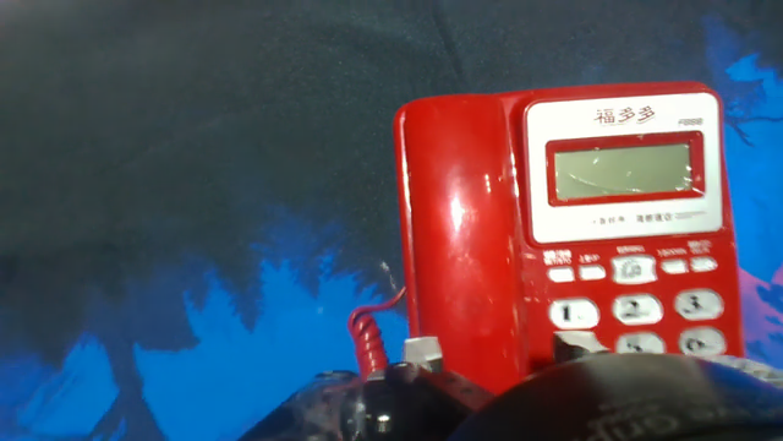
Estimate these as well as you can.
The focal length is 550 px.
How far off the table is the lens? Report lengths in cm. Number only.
31.4

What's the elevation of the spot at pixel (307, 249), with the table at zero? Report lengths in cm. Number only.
0.0

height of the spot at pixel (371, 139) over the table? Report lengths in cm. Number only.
0.0

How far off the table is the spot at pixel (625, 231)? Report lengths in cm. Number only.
5.2

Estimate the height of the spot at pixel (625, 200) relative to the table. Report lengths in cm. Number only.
5.4

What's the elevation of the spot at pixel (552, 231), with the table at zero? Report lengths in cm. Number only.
5.2

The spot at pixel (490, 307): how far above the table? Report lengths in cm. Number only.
5.7

